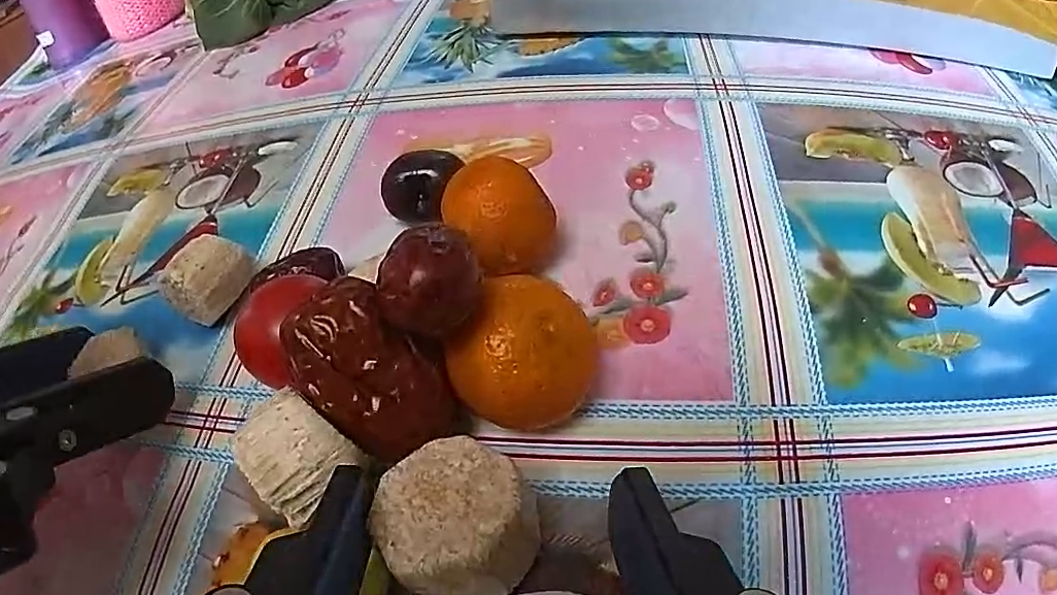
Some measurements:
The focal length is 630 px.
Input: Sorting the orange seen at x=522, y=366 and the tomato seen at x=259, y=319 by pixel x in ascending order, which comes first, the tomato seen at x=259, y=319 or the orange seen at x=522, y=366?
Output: the tomato
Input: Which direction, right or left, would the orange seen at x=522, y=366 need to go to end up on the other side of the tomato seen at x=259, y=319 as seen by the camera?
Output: left
